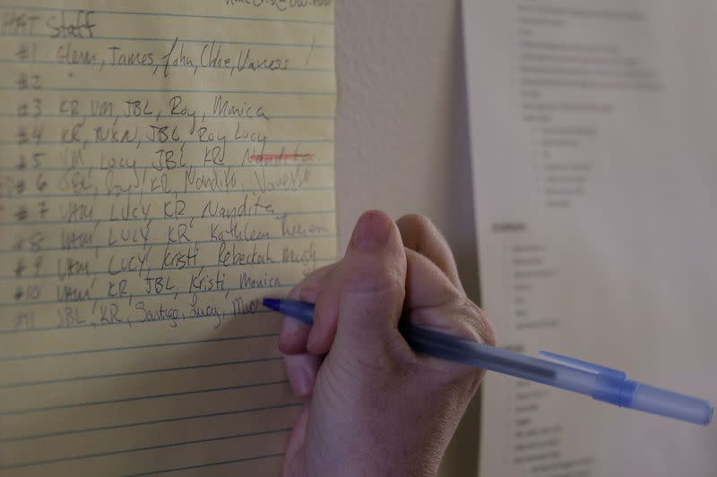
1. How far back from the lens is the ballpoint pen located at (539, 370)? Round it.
11 in
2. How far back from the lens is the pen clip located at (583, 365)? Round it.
11 in
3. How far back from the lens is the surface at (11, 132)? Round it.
12 in
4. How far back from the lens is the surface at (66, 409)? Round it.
12 in
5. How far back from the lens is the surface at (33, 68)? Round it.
12 in
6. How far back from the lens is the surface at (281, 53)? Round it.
13 in
